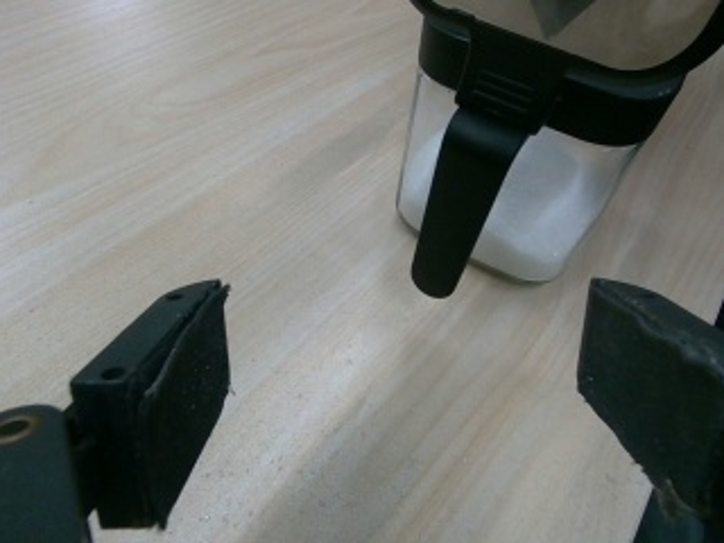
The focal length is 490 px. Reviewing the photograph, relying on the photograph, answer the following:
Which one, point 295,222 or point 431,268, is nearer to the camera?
point 431,268

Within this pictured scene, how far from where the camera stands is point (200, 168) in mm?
216

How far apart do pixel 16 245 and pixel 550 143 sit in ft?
0.619

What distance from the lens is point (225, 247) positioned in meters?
0.189

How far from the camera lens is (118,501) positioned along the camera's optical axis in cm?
6.5

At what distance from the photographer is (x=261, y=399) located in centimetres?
15.2

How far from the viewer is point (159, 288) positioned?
0.175 metres

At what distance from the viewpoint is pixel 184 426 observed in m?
0.076

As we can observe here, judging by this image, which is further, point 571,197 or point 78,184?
point 78,184

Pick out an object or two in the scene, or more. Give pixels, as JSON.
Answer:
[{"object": "container", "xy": [519, 170]}]

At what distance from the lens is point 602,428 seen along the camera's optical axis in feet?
0.507

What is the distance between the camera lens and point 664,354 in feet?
0.257

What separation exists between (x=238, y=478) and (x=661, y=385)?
4.29 inches

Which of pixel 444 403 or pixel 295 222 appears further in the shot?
pixel 295 222

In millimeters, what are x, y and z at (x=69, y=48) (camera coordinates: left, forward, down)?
(161, 269, -122)

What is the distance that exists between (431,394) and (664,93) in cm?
10.7

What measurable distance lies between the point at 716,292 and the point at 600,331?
13.7 centimetres

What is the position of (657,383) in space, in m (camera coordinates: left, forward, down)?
(-0.049, 0.080, 0.018)
